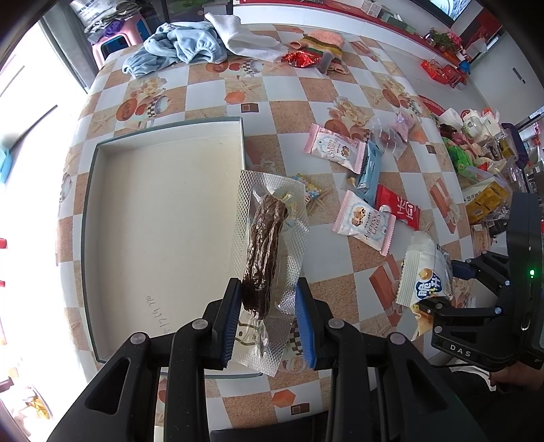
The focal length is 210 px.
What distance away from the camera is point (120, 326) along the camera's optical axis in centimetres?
19.3

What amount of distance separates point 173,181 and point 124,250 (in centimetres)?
10.4

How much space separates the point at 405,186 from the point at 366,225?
0.124 metres

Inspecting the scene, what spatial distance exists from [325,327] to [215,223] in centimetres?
17.9

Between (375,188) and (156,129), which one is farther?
(375,188)

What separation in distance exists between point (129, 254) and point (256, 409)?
252 mm

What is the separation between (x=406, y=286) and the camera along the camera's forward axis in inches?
5.59

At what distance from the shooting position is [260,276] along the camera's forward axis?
112mm

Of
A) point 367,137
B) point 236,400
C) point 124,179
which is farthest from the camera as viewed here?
point 367,137

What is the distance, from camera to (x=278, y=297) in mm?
122

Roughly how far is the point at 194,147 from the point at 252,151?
0.246 feet

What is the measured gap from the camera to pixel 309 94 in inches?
11.07

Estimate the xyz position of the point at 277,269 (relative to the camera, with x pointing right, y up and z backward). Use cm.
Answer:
(0.6, -2.2, -12.1)

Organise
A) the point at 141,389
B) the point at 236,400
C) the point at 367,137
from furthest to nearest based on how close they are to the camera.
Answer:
the point at 367,137
the point at 236,400
the point at 141,389

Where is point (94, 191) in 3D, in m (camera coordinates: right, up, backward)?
(-0.225, 0.053, -0.200)

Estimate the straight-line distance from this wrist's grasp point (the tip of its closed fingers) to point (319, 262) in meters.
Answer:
0.123

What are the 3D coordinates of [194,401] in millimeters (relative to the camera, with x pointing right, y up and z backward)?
(-20, -46, -40)

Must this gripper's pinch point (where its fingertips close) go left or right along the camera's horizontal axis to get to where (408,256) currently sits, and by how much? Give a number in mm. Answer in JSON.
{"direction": "right", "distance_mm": 129}

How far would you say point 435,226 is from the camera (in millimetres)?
267

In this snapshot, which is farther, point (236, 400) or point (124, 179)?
point (124, 179)

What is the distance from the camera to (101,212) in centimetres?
21.2

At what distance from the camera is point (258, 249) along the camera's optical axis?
11.3cm

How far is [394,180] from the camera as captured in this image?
270 mm

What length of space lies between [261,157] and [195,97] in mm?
152

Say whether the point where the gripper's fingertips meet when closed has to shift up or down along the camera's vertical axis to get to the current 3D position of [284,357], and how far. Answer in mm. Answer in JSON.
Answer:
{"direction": "down", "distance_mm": 114}

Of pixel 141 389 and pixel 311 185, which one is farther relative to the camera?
pixel 311 185

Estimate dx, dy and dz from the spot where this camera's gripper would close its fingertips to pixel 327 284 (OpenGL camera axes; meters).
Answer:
(0.072, -0.028, -0.104)
